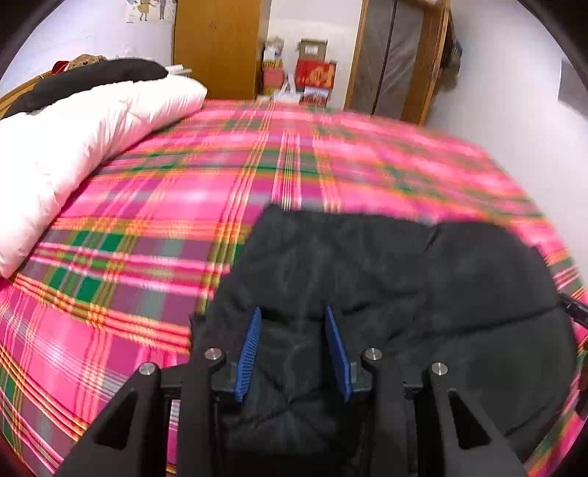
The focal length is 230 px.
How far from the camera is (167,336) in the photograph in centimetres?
17.6

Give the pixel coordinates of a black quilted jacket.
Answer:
(404, 279)

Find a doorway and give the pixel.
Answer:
(397, 55)

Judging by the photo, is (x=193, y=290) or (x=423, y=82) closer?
(x=193, y=290)

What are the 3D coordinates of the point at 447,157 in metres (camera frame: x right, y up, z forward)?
(0.546, 0.332, 0.598)

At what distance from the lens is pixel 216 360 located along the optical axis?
0.223 ft

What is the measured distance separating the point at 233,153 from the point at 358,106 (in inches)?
103.76

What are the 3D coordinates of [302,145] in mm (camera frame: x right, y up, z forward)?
(29, 249, 483)

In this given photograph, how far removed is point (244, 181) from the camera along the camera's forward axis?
0.346 m

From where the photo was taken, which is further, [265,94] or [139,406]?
[265,94]

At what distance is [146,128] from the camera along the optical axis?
0.466 metres

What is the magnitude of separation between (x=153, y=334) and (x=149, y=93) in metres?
0.642

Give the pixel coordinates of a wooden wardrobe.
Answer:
(216, 48)

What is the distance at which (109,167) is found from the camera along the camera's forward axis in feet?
1.240

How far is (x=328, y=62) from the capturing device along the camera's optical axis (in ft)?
5.429

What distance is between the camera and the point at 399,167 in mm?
466

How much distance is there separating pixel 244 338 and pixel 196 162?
0.407 meters

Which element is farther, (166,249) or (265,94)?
(265,94)

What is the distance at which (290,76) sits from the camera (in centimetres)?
177.5

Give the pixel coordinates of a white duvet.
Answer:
(73, 147)

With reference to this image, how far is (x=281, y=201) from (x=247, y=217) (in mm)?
58
